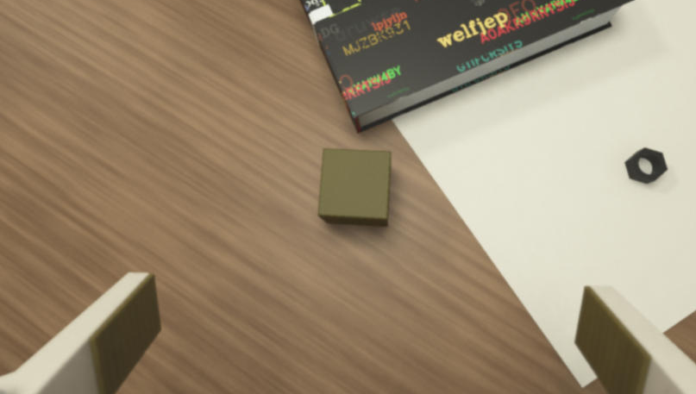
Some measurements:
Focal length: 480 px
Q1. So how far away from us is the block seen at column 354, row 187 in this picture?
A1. roughly 188 mm

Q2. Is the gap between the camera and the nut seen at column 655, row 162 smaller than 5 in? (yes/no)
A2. no

